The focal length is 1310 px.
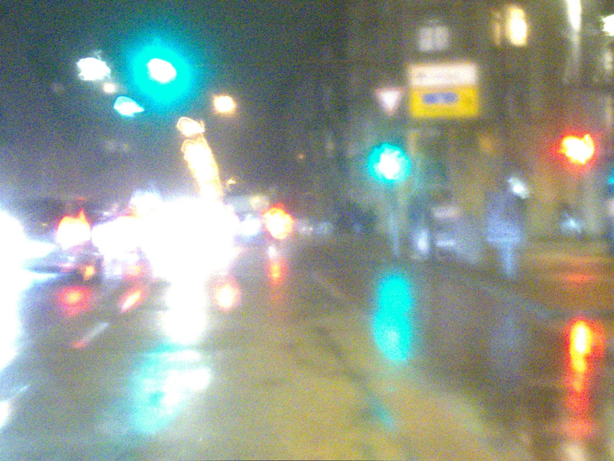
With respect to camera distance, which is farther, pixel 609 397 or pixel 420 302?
pixel 420 302

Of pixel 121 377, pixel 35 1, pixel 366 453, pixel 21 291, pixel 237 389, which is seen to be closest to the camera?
pixel 366 453

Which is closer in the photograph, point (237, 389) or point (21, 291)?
point (237, 389)

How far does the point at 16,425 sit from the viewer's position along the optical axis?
907 cm

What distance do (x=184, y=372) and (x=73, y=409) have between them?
2.38m

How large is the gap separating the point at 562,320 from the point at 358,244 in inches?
761

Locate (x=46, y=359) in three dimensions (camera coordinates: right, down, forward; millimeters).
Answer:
(-2595, 1275, 13062)

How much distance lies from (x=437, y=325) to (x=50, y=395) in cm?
1978

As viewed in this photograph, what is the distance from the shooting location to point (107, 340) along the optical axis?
49.0 ft

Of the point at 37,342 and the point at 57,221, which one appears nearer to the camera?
the point at 37,342

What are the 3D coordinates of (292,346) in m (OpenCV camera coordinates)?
(-0.16, 1.24, 14.20)

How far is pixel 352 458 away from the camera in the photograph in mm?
7728

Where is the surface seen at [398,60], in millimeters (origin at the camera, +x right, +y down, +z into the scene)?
(2468, -4560, 35691)

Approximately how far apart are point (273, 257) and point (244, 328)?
900 inches

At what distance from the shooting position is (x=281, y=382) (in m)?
11.4

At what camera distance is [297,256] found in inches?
1536

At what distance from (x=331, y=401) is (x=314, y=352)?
350 centimetres

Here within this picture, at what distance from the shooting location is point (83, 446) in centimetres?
820

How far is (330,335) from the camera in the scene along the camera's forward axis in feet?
49.1

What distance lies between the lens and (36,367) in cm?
1232

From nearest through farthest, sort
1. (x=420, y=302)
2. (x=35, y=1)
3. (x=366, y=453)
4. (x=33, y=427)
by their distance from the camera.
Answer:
(x=366, y=453) → (x=33, y=427) → (x=420, y=302) → (x=35, y=1)

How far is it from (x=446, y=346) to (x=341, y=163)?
26.3ft

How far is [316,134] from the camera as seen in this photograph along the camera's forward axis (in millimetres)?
35791
